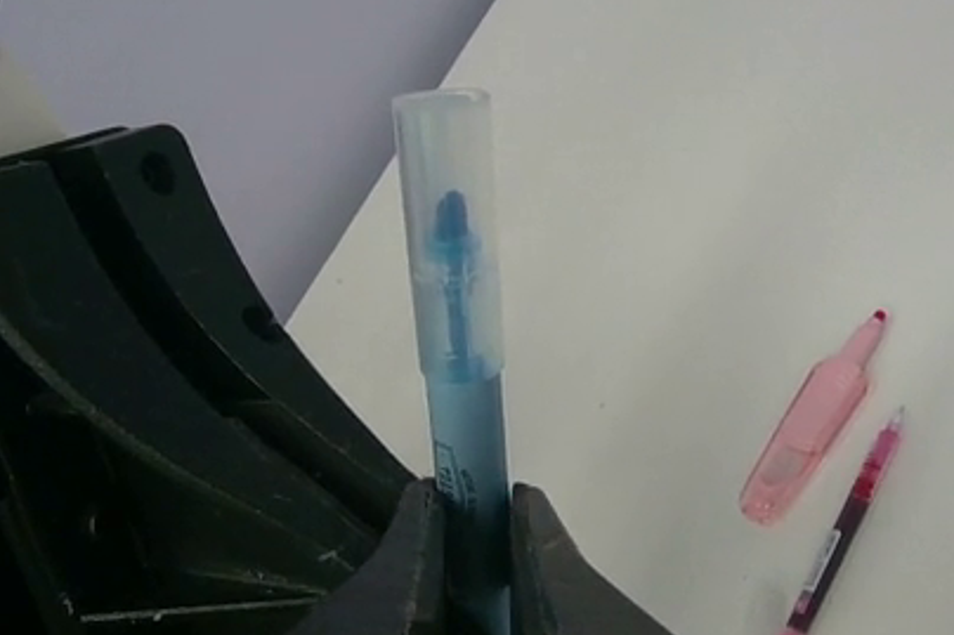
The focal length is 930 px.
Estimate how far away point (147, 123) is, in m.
0.639
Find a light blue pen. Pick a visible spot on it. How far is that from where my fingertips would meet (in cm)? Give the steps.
Where the fingertips would meet: pixel (480, 508), depth ≈ 14.9 cm
Light blue pen: pixel (442, 123), depth ≈ 11.5 cm
Ahead = object depth - fingertip depth = 11.5 - 14.9 = -3.4 cm
Right of the fingertips ≈ -0.4 cm
Down from the fingertips ≈ -5.2 cm
Distance = sqrt(ahead^2 + right^2 + down^2) = sqrt((-3.4)^2 + (-0.4)^2 + (-5.2)^2) = 6.2 cm
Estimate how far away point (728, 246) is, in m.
0.518
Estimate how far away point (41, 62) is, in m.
0.583
